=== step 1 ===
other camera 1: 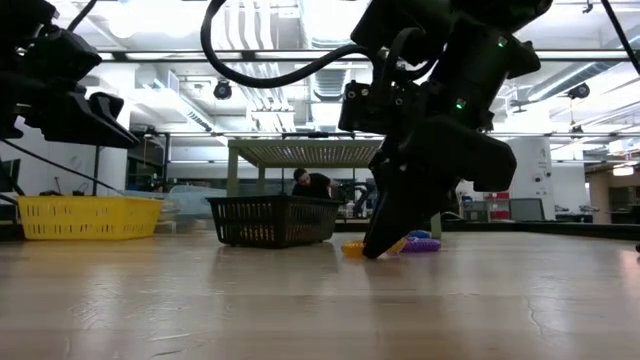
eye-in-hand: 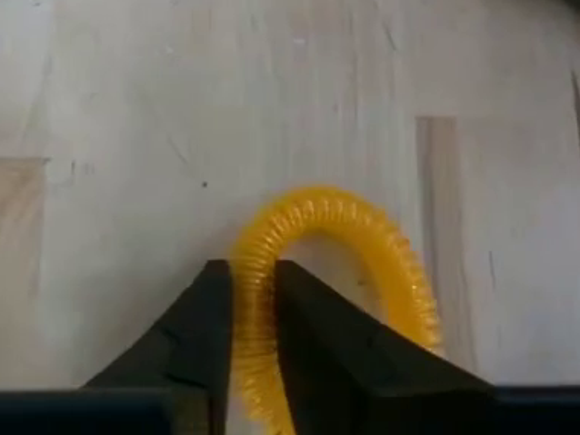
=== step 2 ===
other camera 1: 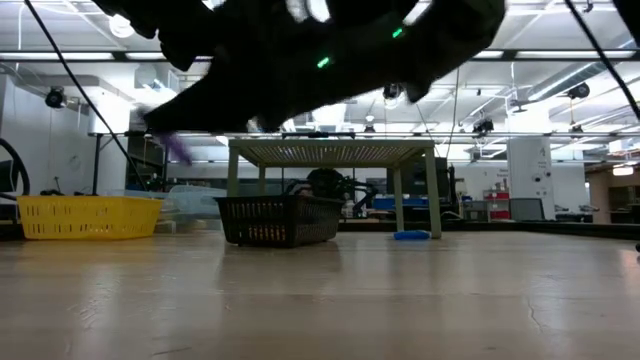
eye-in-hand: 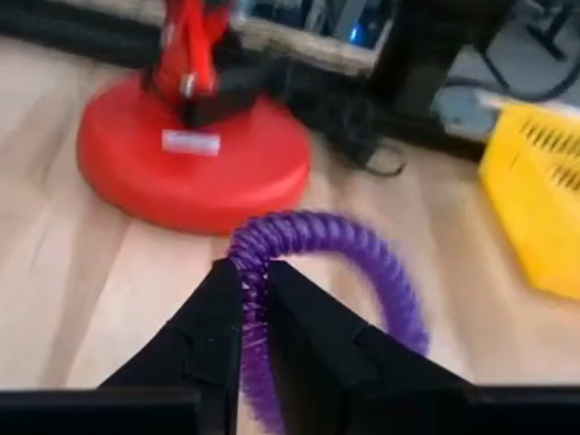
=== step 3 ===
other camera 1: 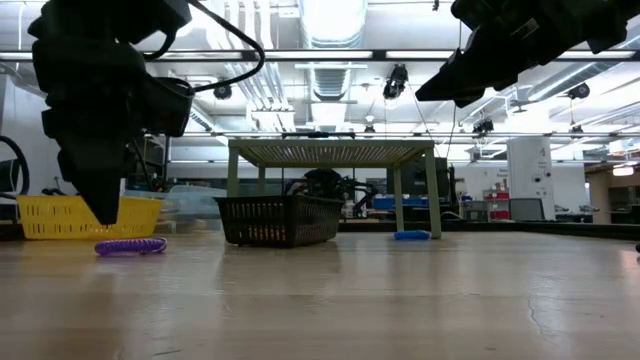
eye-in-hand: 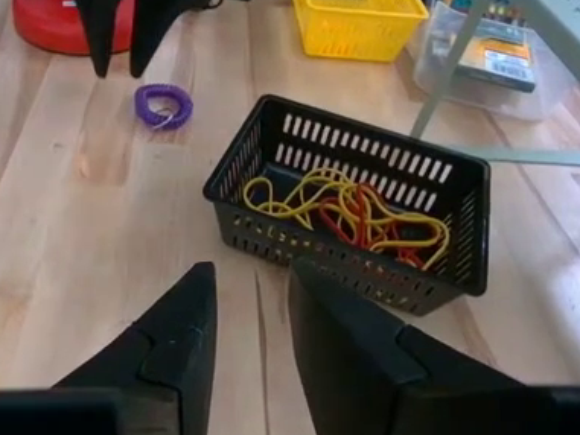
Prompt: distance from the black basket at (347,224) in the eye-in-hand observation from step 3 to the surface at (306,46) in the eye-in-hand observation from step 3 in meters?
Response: 0.218

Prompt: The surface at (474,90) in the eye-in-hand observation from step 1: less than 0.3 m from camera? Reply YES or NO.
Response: YES

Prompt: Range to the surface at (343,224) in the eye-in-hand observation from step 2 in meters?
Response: 0.112

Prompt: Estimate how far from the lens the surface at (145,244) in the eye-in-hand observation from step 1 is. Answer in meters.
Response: 0.097

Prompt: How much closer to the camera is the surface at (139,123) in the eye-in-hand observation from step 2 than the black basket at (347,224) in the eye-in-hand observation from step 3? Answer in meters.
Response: 0.066

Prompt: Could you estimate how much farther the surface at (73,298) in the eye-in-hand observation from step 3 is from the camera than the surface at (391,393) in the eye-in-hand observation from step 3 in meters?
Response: 0.206

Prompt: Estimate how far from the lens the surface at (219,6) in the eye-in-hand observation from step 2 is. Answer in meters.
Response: 0.261

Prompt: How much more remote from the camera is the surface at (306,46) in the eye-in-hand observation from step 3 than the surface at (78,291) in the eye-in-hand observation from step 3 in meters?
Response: 0.205

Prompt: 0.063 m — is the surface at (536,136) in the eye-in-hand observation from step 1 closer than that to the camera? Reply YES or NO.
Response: NO

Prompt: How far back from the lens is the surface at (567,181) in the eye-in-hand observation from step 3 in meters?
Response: 0.428

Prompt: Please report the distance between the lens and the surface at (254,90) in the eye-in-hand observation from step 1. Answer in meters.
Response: 0.106

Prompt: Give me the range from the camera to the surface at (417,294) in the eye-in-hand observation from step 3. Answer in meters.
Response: 0.284

